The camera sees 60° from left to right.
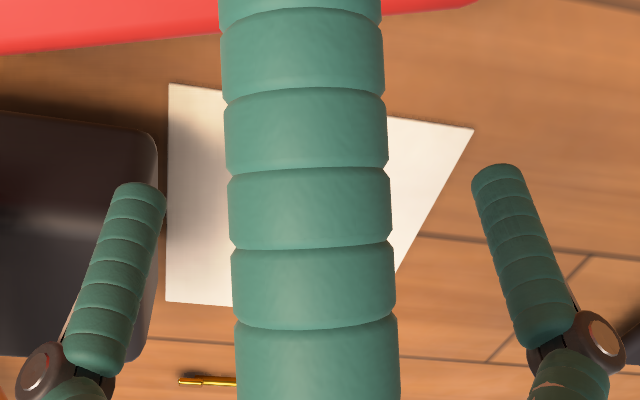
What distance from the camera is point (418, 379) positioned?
0.37 meters

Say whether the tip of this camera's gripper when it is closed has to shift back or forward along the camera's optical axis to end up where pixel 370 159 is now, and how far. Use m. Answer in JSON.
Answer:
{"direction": "back", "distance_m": 0.088}

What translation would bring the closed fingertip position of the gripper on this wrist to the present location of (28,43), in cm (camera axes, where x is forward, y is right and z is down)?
(-0.6, -6.3, -1.3)

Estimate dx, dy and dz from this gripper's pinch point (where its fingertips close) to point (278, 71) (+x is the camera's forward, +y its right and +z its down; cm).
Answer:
(-9.0, -0.1, 1.3)

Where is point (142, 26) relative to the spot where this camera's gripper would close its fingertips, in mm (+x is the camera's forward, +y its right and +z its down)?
(-9, -36, -16)

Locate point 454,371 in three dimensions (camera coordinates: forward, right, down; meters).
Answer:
(0.366, 0.088, 0.112)

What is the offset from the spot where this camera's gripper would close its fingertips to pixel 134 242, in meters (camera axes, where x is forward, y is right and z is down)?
(0.004, -0.042, 0.032)

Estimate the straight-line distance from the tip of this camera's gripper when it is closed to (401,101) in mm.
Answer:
74

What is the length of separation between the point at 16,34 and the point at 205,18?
0.137 ft

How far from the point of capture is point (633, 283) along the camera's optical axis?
291 mm

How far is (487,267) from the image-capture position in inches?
10.86

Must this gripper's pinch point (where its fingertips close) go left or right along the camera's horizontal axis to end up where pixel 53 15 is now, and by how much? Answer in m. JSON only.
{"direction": "left", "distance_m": 0.054}

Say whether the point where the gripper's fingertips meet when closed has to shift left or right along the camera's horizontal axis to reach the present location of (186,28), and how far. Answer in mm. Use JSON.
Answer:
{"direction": "left", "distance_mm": 27}

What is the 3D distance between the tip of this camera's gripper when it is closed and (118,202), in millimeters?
54

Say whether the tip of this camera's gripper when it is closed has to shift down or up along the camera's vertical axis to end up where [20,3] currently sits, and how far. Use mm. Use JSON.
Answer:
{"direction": "up", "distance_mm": 19}

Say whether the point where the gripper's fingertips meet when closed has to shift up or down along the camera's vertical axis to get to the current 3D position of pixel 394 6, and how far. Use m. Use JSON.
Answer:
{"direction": "up", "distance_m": 0.020}

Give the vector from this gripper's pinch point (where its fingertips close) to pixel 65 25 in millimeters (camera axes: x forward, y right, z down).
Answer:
(-10, -53, -16)

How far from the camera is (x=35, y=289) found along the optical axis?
17.2cm
